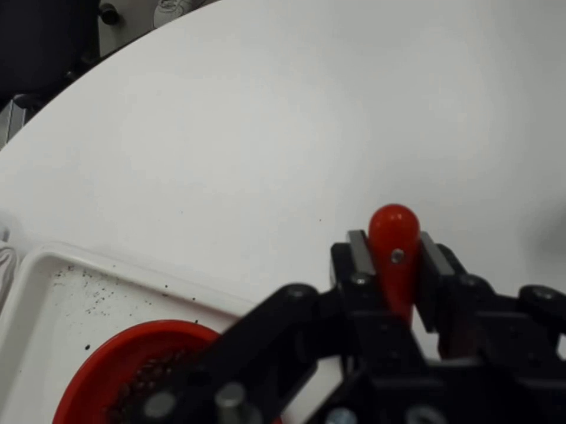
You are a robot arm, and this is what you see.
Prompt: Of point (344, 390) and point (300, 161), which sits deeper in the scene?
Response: Point (300, 161).

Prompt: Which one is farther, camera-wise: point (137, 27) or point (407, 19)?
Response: Point (137, 27).

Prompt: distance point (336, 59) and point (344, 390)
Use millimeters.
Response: 318 millimetres.

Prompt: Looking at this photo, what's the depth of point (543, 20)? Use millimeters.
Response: 309 millimetres.

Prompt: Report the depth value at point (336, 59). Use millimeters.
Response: 361 millimetres.

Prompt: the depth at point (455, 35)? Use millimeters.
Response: 330 millimetres.

